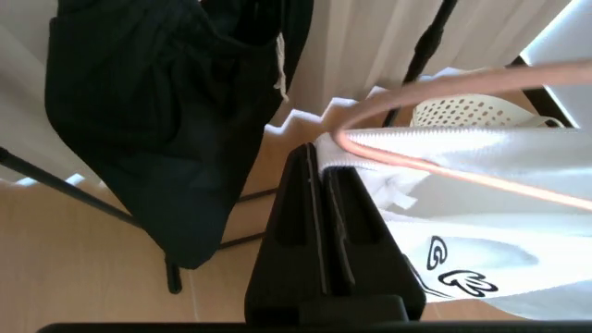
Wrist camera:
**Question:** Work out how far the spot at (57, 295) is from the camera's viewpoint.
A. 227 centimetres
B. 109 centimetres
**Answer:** B. 109 centimetres

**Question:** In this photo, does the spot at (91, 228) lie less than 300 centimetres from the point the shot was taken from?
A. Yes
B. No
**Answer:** A. Yes

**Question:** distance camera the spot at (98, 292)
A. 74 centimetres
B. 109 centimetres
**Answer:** B. 109 centimetres

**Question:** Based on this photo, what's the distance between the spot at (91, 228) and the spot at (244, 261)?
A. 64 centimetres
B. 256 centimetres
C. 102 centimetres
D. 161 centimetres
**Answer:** A. 64 centimetres

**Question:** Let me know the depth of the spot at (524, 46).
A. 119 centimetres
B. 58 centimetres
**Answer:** A. 119 centimetres

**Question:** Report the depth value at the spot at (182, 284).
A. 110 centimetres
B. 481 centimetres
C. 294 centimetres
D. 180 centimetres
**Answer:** A. 110 centimetres

